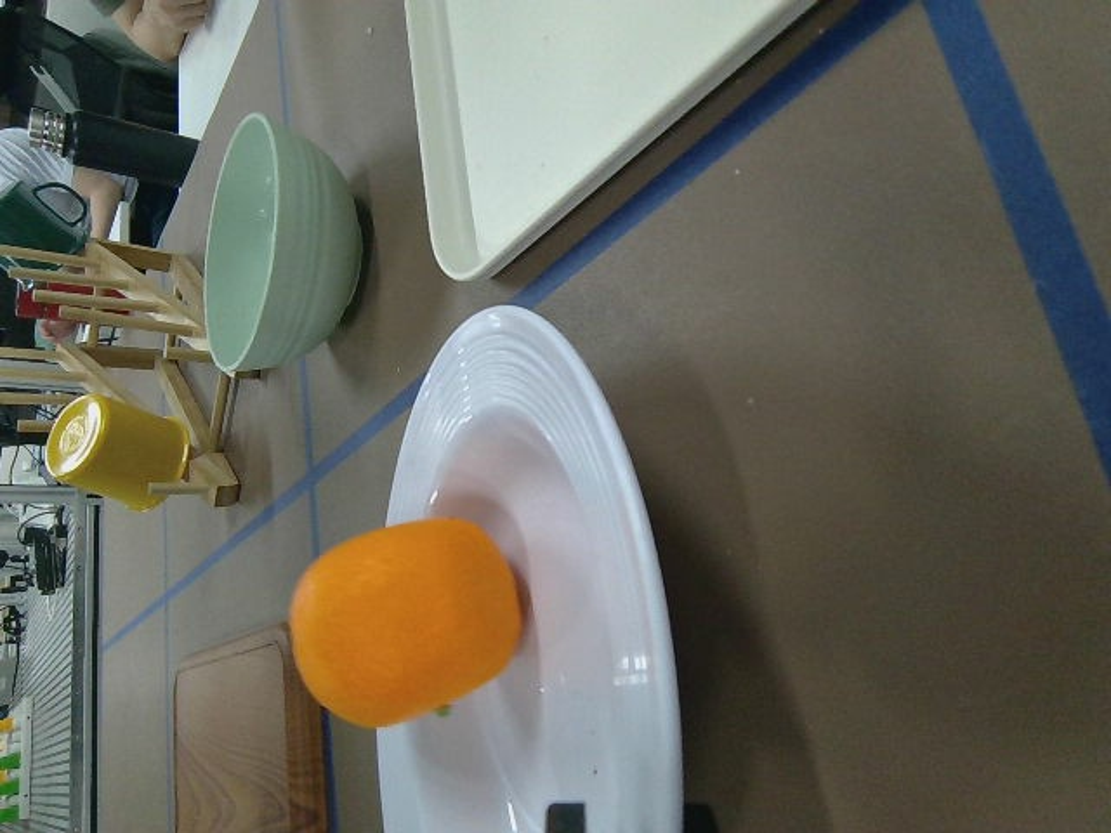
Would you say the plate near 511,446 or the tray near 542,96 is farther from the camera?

tray

